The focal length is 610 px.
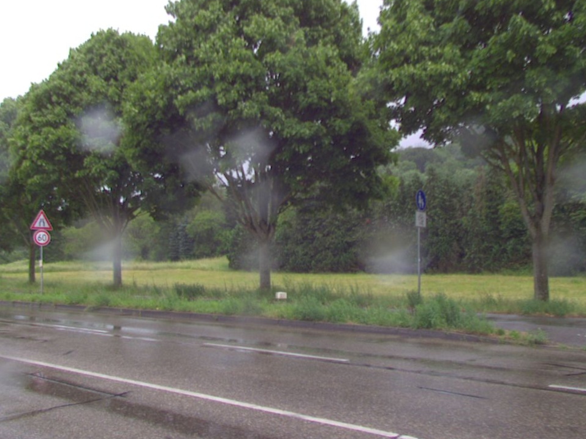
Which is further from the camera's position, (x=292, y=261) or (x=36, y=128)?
(x=292, y=261)

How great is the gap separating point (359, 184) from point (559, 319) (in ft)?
25.8

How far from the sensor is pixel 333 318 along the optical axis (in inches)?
526

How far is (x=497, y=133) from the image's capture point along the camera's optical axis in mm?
14750

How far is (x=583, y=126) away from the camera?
55.0 feet

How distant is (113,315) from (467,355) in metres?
10.8

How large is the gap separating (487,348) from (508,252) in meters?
36.1

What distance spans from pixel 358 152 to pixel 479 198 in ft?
107

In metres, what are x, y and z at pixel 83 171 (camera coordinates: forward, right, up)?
(29.78, -10.38, 2.30)

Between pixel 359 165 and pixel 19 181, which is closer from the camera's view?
pixel 359 165

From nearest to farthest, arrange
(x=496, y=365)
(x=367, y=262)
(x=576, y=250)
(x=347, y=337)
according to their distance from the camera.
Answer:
(x=496, y=365) → (x=347, y=337) → (x=576, y=250) → (x=367, y=262)

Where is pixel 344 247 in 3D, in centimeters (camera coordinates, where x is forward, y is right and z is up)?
(5593, 462, -251)

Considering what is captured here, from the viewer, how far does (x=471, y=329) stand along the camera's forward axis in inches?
464

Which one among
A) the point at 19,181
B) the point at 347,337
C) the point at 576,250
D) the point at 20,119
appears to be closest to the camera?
the point at 347,337

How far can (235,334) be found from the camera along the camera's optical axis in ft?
41.1

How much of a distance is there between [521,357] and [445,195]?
41.1 meters

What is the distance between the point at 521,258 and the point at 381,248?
12240mm

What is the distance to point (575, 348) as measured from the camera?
1077 centimetres

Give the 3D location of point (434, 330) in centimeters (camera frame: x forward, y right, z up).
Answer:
(1208, 276, -212)

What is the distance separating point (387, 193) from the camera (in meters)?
21.0

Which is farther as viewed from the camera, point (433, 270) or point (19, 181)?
point (433, 270)

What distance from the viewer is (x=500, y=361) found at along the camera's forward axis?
1150 cm

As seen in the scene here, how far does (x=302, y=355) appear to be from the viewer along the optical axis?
45.6 ft
